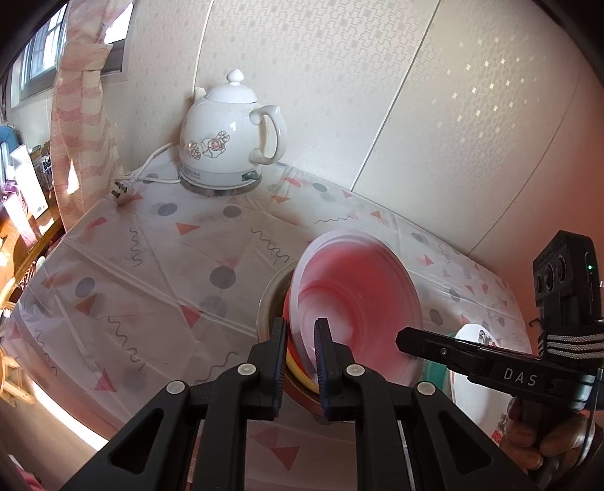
distance point 359,93 and point 250,231
Options: 618 millimetres | 318 millimetres
318 millimetres
Estimate the distance between the camera and point 474,408.
Options: 110 millimetres | 220 millimetres | 55 millimetres
220 millimetres
what depth is point 186,279 at
Options: 354 millimetres | 242 millimetres | 166 millimetres
242 millimetres
